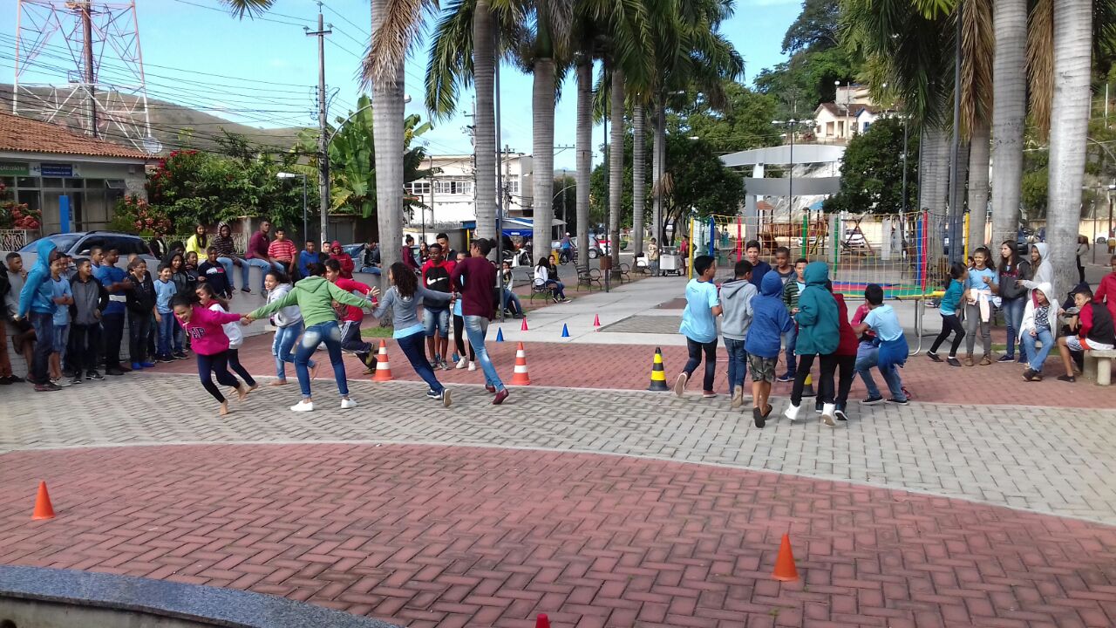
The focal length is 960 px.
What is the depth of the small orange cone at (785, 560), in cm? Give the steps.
Endpoints: (783, 534), (794, 581)
True size: about 27.9 cm
Apparent size = sqrt((794 - 783)^2 + (581 - 534)^2) = 48 px
Depth = focal length * true size / apparent size = 960 * 27.9 / 48 = 558.0 cm
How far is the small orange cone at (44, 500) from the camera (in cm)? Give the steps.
Endpoints: (45, 481), (37, 520)
True size: about 28.2 cm
Apparent size = sqrt((45 - 37)^2 + (520 - 481)^2) = 40 px
Depth = focal length * true size / apparent size = 960 * 28.2 / 40 = 676.8 cm
